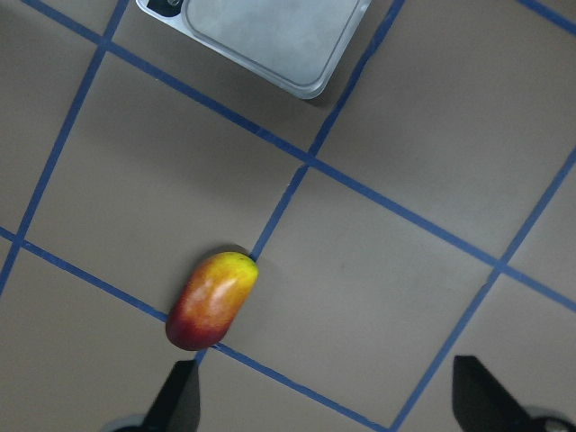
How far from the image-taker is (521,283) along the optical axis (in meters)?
0.453

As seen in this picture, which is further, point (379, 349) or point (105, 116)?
point (379, 349)

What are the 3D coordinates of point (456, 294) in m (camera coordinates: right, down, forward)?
(0.182, 0.085, 0.457)

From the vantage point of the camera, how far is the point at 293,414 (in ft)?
1.605

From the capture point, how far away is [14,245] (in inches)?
18.37

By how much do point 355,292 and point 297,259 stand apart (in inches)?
2.94

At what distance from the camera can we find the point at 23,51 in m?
0.430

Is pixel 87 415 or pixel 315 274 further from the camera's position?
pixel 87 415

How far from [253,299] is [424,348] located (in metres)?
0.200

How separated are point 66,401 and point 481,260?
1.668 ft

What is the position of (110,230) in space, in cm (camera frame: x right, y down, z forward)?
(-19.8, 1.5, 45.9)

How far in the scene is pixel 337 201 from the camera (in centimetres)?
44.4

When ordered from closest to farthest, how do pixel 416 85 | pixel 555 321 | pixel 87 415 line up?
pixel 416 85 < pixel 555 321 < pixel 87 415

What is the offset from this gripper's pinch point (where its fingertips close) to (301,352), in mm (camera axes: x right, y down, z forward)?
(0, 96, 315)

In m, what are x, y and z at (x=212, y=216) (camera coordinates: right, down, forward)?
(-0.084, -0.001, 0.452)

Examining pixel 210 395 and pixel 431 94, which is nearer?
pixel 431 94

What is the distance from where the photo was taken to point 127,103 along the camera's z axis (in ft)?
1.426

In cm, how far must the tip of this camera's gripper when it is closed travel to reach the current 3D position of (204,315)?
27.3

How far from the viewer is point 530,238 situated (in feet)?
1.457

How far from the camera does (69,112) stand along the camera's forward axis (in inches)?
17.27

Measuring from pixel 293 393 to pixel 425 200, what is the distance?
26.6 cm

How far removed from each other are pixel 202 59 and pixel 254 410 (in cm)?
39.6

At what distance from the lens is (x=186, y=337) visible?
42.1cm

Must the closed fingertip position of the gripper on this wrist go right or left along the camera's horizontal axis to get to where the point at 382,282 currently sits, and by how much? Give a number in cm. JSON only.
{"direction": "right", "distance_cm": 8.8}

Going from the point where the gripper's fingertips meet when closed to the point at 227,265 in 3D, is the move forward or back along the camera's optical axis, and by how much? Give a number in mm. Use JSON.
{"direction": "forward", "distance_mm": 256}

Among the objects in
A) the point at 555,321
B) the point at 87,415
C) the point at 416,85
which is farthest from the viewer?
the point at 87,415

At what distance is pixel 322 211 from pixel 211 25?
0.210 metres
